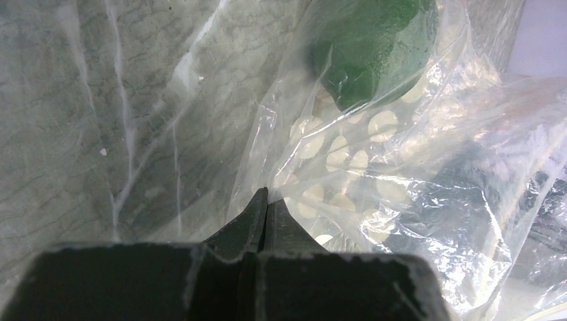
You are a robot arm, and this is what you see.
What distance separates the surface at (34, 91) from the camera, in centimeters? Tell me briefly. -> The distance from the camera to the surface at (34, 91) is 9.4 cm.
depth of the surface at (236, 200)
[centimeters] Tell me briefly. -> The distance between the lens and the surface at (236, 200) is 17.2 cm.
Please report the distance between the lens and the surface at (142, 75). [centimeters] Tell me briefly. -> The range from the camera to the surface at (142, 75) is 11.6 cm.
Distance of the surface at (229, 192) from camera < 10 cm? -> no
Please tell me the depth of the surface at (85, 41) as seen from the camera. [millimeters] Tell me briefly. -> The distance between the lens and the surface at (85, 41) is 100 mm.
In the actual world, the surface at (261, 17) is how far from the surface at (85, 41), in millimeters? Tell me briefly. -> From the surface at (261, 17) to the surface at (85, 41) it is 81 mm.
